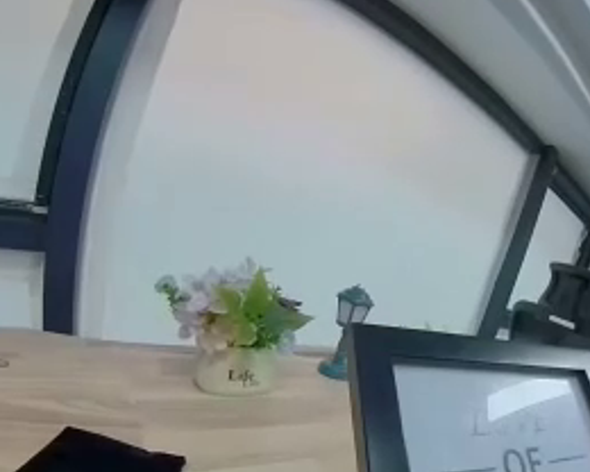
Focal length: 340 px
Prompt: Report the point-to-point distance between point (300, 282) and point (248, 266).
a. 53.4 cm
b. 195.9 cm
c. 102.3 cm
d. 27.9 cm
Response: a

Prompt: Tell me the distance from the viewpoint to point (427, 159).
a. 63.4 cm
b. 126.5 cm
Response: b

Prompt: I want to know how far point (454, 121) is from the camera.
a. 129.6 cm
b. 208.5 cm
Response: a

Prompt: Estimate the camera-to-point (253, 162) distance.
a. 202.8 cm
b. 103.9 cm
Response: b

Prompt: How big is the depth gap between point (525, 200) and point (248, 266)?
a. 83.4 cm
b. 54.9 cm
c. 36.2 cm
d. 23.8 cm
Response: a

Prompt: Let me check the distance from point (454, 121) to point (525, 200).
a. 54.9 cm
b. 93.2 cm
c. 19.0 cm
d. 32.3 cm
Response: a

